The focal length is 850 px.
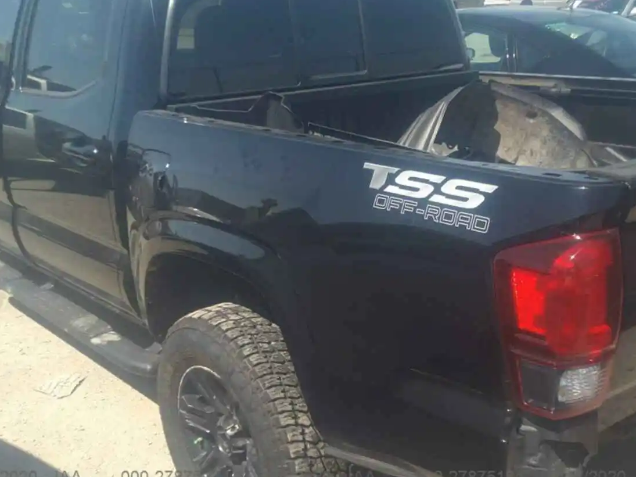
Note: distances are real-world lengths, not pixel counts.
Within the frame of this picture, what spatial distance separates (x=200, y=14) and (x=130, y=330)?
1.76m

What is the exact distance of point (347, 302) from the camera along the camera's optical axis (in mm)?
2363

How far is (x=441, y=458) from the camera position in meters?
2.23

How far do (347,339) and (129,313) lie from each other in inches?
62.4

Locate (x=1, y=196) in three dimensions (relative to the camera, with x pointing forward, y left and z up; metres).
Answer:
(4.39, 1.55, 0.21)

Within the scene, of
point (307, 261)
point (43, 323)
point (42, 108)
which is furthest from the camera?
point (43, 323)

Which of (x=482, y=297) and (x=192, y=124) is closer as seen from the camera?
(x=482, y=297)

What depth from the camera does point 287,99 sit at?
3435mm

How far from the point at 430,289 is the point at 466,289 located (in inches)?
4.5

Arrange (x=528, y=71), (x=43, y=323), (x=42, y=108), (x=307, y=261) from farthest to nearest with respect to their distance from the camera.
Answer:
(x=528, y=71)
(x=43, y=323)
(x=42, y=108)
(x=307, y=261)

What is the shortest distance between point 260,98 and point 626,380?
172 cm

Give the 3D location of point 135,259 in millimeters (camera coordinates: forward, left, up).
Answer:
(3342, 694, -84)

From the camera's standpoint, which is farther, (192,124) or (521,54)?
(521,54)

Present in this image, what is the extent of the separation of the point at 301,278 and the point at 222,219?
0.42 meters

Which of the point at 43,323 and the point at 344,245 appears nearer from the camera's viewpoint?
the point at 344,245

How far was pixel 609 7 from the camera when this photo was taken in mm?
16682

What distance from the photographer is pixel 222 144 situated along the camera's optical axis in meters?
2.77

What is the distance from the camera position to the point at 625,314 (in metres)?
2.00

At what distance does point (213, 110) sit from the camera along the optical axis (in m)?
3.26

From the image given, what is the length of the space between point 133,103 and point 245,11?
0.59 m

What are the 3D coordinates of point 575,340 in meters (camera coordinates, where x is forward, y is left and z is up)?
(1.94, -0.60, -0.24)

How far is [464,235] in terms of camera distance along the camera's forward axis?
2046 mm

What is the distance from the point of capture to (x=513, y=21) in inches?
263
